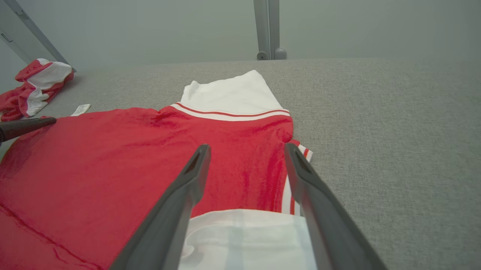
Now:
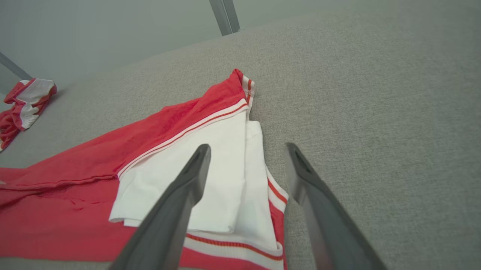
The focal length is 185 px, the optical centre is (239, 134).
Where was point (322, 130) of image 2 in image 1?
[395, 253]
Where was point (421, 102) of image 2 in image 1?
out of view
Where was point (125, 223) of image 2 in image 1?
out of view
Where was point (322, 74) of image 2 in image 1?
[396, 159]
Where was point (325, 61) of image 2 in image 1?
[400, 140]
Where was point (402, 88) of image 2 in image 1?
out of view
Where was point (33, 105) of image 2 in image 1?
[43, 91]
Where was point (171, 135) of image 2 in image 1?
hidden
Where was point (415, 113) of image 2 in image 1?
out of view
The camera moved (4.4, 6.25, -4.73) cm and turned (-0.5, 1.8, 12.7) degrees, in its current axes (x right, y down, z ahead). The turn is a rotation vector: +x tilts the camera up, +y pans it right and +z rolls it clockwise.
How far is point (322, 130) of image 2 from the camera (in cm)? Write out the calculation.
Match in image 1: (395, 253)
Lens distortion: too large to triangulate
Depth ~ 17.9 cm
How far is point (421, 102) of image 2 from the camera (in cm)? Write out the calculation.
Match in image 1: out of view, so can't triangulate
Depth ~ 17.0 cm
